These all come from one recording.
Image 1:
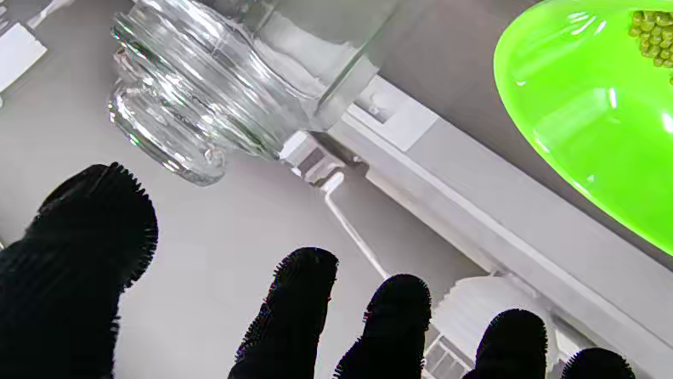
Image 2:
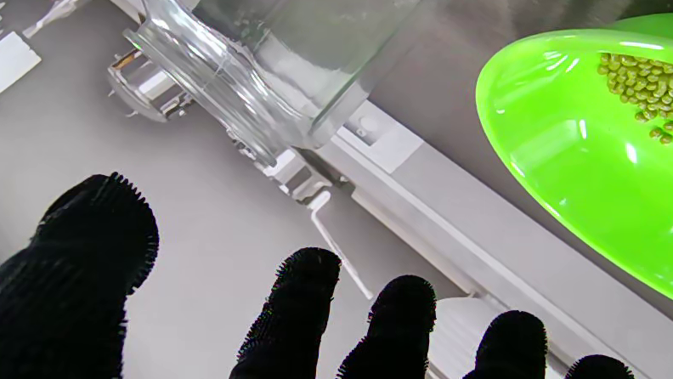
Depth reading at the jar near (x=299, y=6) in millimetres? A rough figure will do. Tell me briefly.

The depth of the jar near (x=299, y=6) is 206 mm.

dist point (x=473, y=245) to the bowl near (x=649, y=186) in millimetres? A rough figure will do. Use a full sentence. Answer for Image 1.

Measured point to point, point (x=473, y=245) and the bowl near (x=649, y=186) are 236 mm apart.

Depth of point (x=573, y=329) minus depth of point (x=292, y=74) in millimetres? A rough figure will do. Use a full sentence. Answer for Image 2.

Measured from the camera, point (x=573, y=329) sits behind point (x=292, y=74) by 231 mm.

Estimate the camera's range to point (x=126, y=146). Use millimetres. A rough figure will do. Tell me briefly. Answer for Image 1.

Point (x=126, y=146) has a depth from the camera of 554 mm.

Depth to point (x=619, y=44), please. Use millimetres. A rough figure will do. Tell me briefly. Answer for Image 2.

From the lens, point (x=619, y=44) is about 126 mm away.

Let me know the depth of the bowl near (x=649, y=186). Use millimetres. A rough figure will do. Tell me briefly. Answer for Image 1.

The camera depth at the bowl near (x=649, y=186) is 224 mm.

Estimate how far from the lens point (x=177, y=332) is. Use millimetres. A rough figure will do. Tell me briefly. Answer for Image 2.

The depth of point (x=177, y=332) is 463 mm.

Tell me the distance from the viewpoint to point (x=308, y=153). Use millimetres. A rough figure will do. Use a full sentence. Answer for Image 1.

Seen from the camera, point (x=308, y=153) lies at a depth of 512 mm.

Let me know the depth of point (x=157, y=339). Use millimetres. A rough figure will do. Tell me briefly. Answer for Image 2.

Point (x=157, y=339) has a depth from the camera of 463 mm.

